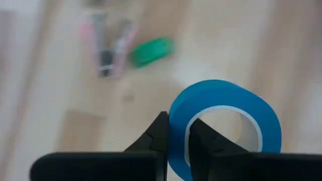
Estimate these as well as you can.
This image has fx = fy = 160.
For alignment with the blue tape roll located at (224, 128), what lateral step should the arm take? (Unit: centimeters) right 6.0
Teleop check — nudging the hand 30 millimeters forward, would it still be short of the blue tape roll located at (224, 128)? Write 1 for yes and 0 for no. 1
